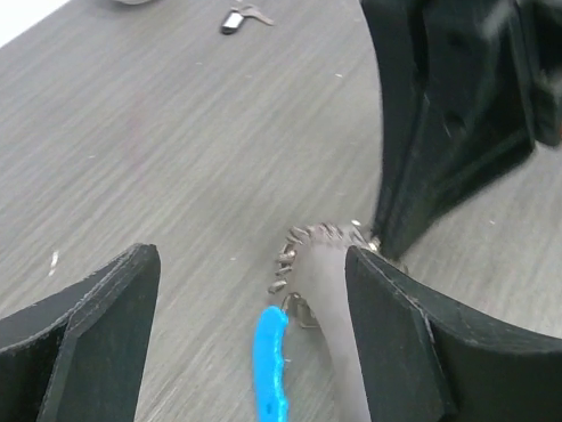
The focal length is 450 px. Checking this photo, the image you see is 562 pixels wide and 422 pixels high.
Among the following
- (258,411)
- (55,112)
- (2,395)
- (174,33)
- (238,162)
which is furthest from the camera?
(174,33)

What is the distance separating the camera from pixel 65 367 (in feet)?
0.249

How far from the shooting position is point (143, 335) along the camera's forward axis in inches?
4.98

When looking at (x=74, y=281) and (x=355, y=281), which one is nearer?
(x=355, y=281)

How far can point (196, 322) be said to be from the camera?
307 millimetres

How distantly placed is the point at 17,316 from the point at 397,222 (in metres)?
0.155

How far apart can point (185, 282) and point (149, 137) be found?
16.1cm

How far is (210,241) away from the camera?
0.343m

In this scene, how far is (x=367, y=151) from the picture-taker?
37.8cm

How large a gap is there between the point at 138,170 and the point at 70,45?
0.245 meters

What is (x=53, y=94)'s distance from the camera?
472mm

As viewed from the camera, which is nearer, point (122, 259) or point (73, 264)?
point (122, 259)

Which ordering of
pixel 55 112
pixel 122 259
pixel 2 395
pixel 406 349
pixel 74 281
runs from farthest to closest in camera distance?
pixel 55 112 → pixel 74 281 → pixel 122 259 → pixel 406 349 → pixel 2 395

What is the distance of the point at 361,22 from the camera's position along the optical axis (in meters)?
0.484

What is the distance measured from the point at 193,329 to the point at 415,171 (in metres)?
0.192

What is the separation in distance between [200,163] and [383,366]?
307mm

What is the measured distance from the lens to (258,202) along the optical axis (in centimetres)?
35.9

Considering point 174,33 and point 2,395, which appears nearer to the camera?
point 2,395

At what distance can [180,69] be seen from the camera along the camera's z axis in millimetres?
471

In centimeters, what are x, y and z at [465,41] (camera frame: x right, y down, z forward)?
(5.4, -5.0, 13.2)

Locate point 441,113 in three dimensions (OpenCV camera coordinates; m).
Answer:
(0.057, -0.035, 0.161)

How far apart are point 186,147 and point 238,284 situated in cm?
15.0

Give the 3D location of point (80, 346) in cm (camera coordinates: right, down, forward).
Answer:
(-3.7, 2.5, 8.2)
